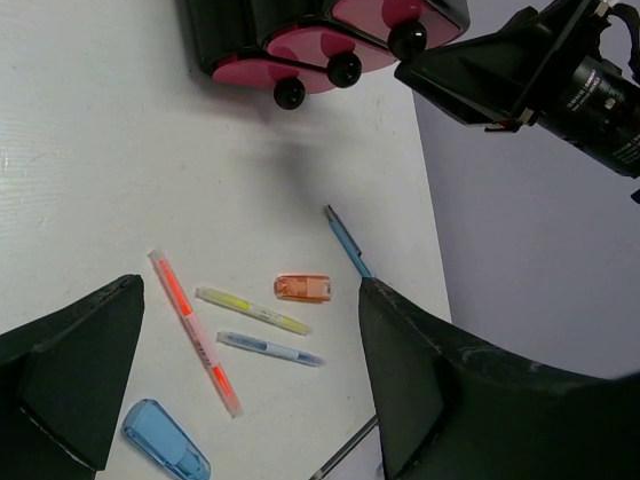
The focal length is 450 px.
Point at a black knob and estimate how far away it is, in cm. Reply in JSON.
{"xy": [346, 65], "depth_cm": 38.1}
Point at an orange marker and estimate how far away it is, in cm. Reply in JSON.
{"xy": [175, 293], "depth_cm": 32.9}
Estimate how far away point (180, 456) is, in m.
0.306
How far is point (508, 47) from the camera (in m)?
0.311
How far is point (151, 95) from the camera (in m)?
0.342
